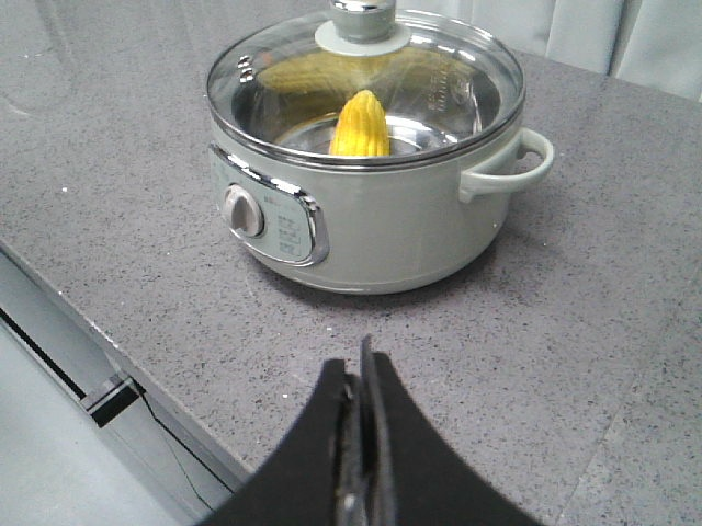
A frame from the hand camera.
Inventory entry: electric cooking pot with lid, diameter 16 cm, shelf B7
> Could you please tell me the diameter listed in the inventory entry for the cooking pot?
16 cm
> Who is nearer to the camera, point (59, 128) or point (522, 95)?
point (522, 95)
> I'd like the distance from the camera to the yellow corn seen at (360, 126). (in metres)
approx. 0.438 metres
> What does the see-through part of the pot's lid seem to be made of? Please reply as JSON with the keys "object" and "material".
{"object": "see-through part of the lid", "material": "glass"}
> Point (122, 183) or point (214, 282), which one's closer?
point (214, 282)
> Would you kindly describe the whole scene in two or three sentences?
A pale grey-green electric pot with a control knob on its front sits on a speckled grey countertop. Its see-through lid is on, and something that looks like a piece of corn is visible inside. A dark, blurry gripper reaches in from the bottom of the view, and a cabinet front with a dark handle is at the lower left.
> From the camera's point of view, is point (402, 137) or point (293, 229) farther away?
point (402, 137)
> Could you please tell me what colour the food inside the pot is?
Yellow
